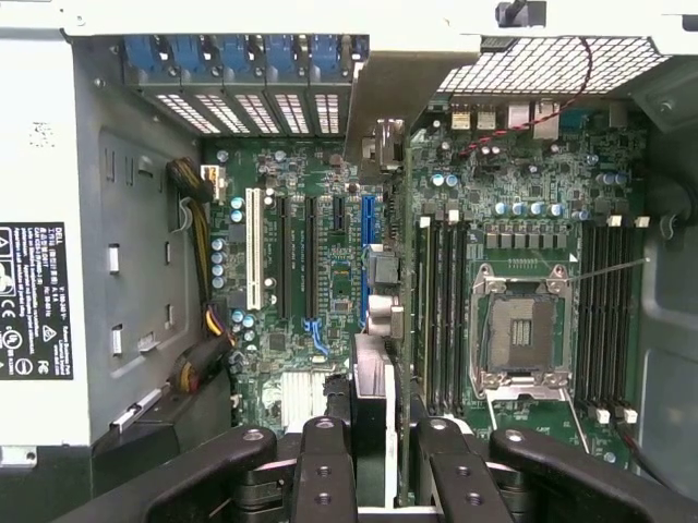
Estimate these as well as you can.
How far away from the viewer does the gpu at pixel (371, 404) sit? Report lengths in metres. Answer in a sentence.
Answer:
That's 0.120m.
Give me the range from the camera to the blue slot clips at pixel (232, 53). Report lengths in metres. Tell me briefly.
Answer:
Roughly 0.188m.
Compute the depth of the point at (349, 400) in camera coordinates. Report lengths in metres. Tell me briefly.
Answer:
Somewhere near 0.134m.
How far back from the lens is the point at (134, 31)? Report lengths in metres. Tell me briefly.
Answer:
Maybe 0.162m.
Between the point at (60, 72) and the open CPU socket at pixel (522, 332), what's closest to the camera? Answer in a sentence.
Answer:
The point at (60, 72) is closer.
